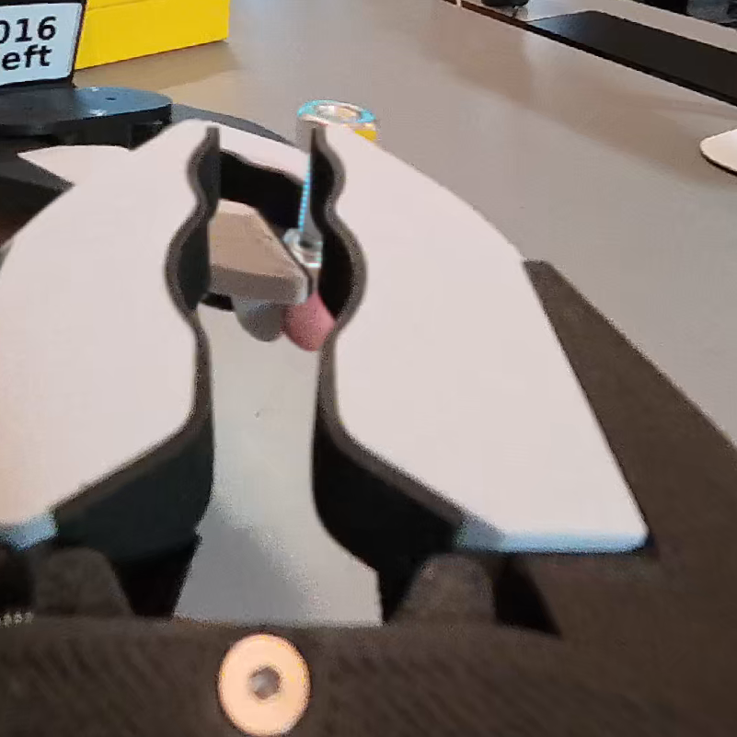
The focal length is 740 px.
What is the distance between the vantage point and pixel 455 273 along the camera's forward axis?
9.6 cm

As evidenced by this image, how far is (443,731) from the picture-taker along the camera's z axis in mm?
58

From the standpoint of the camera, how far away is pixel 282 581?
24.7cm

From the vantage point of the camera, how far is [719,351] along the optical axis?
0.34 m

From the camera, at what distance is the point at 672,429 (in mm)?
83

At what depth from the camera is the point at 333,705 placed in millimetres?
58

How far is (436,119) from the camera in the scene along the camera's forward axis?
0.51 meters

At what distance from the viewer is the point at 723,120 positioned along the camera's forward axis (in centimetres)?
52.9

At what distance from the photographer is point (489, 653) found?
0.06 metres
